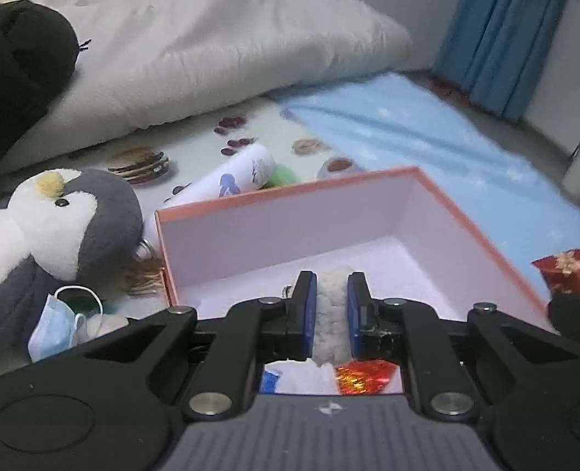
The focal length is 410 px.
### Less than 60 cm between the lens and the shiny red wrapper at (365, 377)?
yes

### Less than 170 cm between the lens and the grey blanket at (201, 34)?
yes

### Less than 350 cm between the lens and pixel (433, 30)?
yes

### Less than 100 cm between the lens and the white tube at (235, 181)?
yes

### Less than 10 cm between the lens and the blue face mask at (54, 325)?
no

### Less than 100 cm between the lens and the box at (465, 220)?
yes

